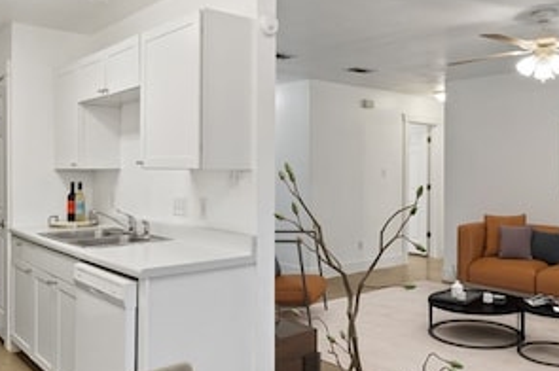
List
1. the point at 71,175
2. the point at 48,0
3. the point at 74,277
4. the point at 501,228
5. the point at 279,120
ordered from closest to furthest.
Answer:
the point at 74,277 → the point at 48,0 → the point at 71,175 → the point at 501,228 → the point at 279,120

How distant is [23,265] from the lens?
381cm

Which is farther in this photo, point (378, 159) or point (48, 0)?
point (378, 159)

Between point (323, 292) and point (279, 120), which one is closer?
point (323, 292)

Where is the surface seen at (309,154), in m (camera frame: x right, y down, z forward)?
(0.35, -0.38, 6.77)

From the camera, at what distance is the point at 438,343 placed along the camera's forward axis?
4.39m

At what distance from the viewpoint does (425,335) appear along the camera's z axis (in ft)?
15.1

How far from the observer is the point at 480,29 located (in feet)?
15.1

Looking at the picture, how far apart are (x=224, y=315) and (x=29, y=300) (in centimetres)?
171

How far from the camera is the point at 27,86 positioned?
4.17 m

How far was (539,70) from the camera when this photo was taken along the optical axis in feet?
13.8

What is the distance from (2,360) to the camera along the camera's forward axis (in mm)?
3830

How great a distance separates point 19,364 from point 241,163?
2354mm

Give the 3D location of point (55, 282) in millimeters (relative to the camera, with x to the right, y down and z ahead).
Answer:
(-1376, 599, 3251)

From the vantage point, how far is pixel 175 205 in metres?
3.55

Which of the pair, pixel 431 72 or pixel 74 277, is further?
pixel 431 72

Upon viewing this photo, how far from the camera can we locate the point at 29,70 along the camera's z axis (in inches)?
164

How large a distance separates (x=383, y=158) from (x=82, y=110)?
4.74m

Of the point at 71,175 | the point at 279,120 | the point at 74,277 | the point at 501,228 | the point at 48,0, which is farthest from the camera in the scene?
the point at 279,120

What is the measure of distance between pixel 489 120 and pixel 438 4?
10.3ft

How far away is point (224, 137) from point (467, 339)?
114 inches

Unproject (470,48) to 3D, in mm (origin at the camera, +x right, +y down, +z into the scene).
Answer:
(1781, -1288, 5287)

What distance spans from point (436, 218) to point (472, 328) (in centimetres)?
400
